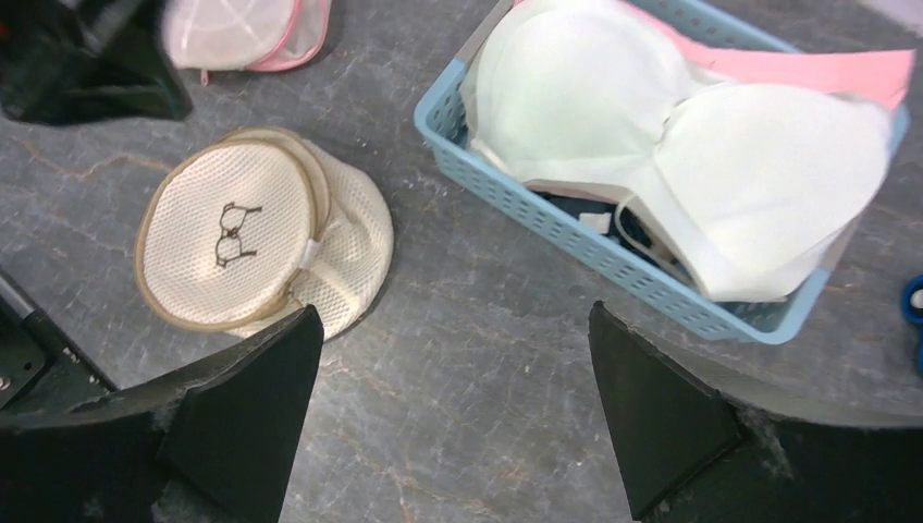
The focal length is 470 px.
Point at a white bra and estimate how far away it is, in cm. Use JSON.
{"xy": [741, 163], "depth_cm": 30.9}
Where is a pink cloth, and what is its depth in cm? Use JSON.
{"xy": [866, 73], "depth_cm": 30.9}
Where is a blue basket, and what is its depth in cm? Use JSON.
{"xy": [777, 326], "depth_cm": 29.6}
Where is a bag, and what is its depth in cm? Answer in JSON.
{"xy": [232, 35], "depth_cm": 42.4}
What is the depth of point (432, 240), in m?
0.406
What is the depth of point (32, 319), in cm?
40.1
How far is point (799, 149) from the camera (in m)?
0.292
